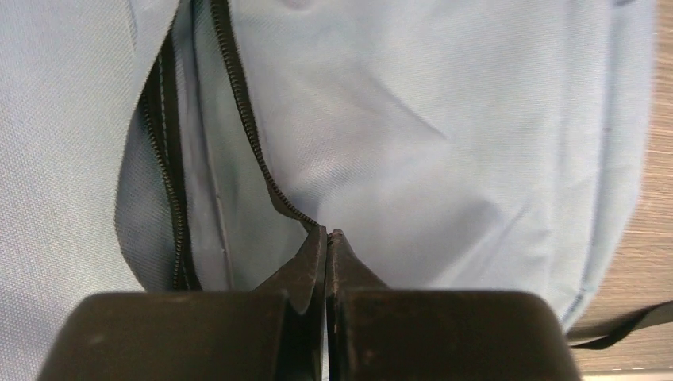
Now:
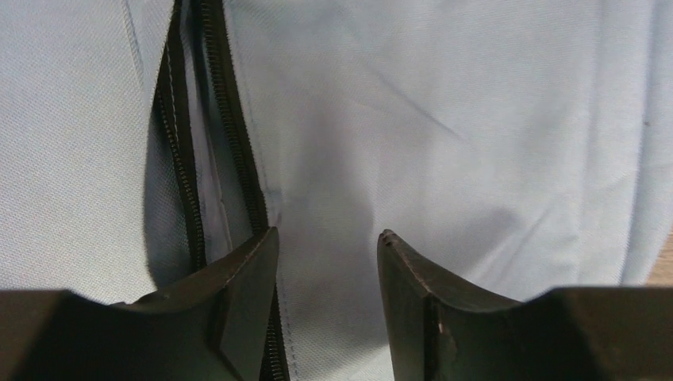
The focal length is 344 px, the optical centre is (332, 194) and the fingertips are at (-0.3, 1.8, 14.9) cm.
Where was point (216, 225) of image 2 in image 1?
[206, 221]
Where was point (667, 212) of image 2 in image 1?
[626, 210]
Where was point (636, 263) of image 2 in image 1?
[598, 258]
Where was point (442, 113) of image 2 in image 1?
[431, 116]
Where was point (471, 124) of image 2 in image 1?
[456, 126]
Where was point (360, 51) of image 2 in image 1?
[358, 61]
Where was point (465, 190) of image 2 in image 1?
[451, 185]
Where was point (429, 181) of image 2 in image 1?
[417, 176]
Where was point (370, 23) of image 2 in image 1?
[366, 35]
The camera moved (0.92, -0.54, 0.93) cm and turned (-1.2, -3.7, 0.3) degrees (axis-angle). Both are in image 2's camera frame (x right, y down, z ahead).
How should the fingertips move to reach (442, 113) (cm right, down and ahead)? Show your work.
Same point in image 1: (431, 116)
Lens distortion: small
Corrected for the turn = (431, 116) rotated by (1.2, 3.7, -0.3) degrees = (456, 106)
Disparity in x = 456 - 442 = 14 px
Pixels from centre = 456 - 332 = 124 px
Depth = (focal length · move right - pixels from centre · move ahead) / disparity = (344 · 0.92 - 124 · 0.93) / 14 = (316.48 - 115.32) / 14 = 201.16 / 14 = 14.4 cm
Right of the camera = (x - centre x) · depth / focal length = (442 - 332) · 14.4 / 344 = 4.6 cm
Down from the camera = (y - centre y) · depth / focal length = (113 - 194) · 14.4 / 344 = -3.4 cm
From the fingertips = (right, down, depth) - fingertips = (4.6, -3.4, 14.4) - (-0.3, 1.8, 14.9) = (4.9, -5.2, -0.5) cm
If I closed now, would that point be between the fingertips? no
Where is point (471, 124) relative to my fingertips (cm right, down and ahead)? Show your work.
Same point in image 1: (456, 126)
Lens distortion: small
Corrected for the turn = (456, 126) rotated by (1.2, 3.7, -0.3) degrees = (482, 116)
Disparity in x = 482 - 471 = 11 px
Pixels from centre = 482 - 332 = 150 px
Depth = (focal length · move right - pixels from centre · move ahead) / disparity = (344 · 0.92 - 150 · 0.93) / 11 = (316.48 - 139.5) / 11 = 176.98 / 11 = 16.1 cm
Right of the camera = (x - centre x) · depth / focal length = (471 - 332) · 16.1 / 344 = 6.5 cm
Down from the camera = (y - centre y) · depth / focal length = (124 - 194) · 16.1 / 344 = -3.3 cm
From the fingertips = (right, down, depth) - fingertips = (6.5, -3.3, 16.1) - (-0.3, 1.8, 14.9) = (6.8, -5.1, 1.2) cm
If I closed now, would that point be between the fingertips? no
